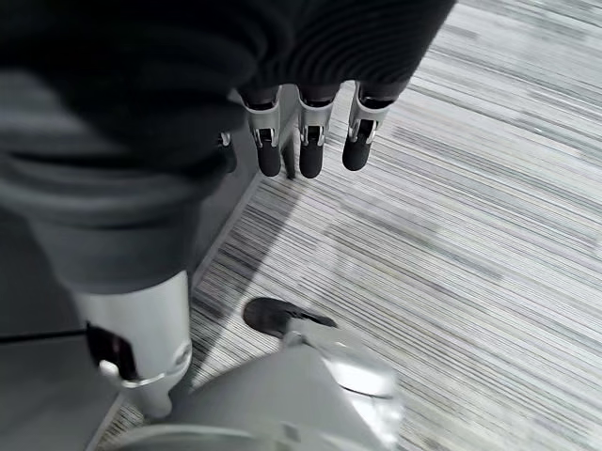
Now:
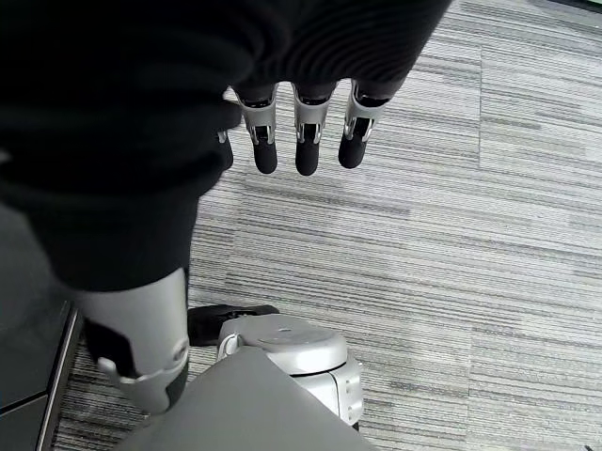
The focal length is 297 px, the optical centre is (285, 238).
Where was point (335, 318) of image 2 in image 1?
[390, 354]
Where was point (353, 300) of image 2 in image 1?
[414, 345]
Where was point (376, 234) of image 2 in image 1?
[459, 288]
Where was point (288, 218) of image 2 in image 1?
[371, 244]
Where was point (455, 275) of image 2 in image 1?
[533, 359]
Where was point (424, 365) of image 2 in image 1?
[468, 435]
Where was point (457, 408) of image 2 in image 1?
out of view
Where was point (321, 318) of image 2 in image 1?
[376, 350]
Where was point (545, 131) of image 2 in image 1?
out of view
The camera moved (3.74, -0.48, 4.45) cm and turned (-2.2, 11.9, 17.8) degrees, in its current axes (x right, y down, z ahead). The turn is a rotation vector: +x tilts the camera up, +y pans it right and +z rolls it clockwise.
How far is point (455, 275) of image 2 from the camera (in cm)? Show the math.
Same point in image 1: (533, 359)
Lens distortion: small
Without the rotation = (533, 359) rotated by (2.2, -11.9, -17.8) degrees = (460, 270)
Parallax in x = 460 - 455 = 5 px, too small to triangulate
Depth: about 54.5 cm
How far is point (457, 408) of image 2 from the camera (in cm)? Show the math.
Same point in image 1: out of view, so can't triangulate
Depth: about 50.3 cm
